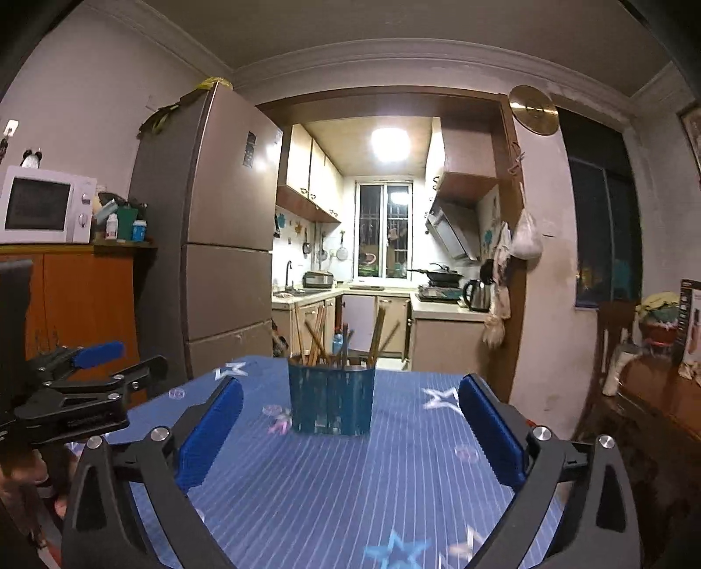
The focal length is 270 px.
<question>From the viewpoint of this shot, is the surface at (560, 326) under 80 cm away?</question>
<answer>no</answer>
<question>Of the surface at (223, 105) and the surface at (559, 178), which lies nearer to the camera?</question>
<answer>the surface at (223, 105)</answer>
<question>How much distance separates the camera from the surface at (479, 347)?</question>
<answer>151.3 cm</answer>
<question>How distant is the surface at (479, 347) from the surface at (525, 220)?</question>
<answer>80.9 cm</answer>
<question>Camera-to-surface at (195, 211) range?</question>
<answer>80.5 cm</answer>
